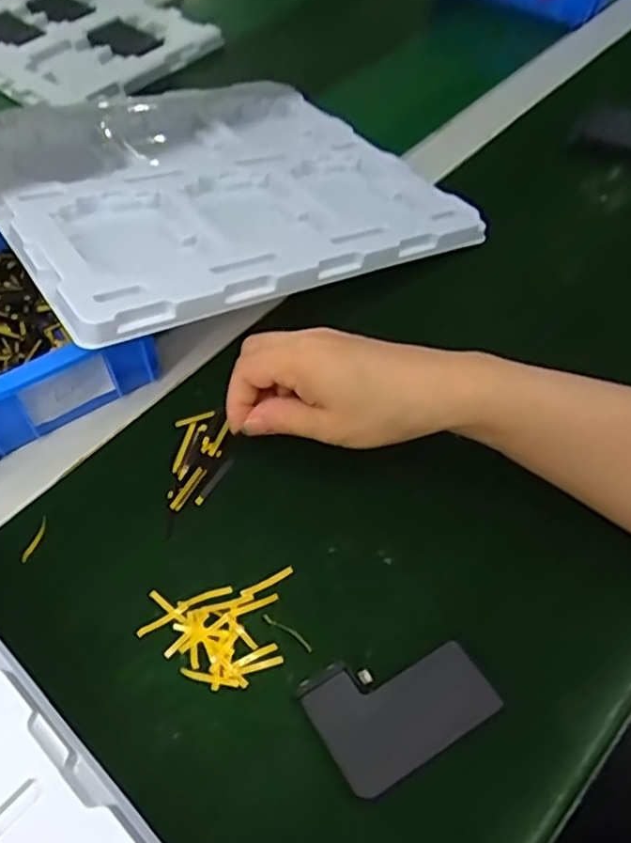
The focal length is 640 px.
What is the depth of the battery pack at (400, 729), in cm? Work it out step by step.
Edge pixels: (328, 751), (468, 656)
Actual size ~ 7.9 cm
Size in pixels = sqrt((468 - 328)**2 + (751 - 656)**2) = 169 px
Depth = focal length * actual size / size in pixels = 640 * 7.9 / 169 = 29.9 cm
